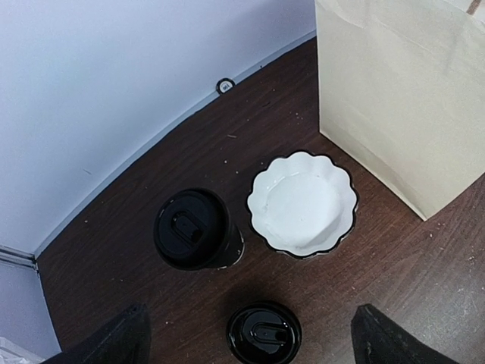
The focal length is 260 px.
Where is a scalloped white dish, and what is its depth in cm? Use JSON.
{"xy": [301, 201], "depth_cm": 34.3}
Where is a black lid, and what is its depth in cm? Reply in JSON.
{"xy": [263, 334], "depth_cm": 27.5}
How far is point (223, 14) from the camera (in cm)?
38.0
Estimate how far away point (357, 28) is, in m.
0.17
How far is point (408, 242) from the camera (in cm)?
29.3
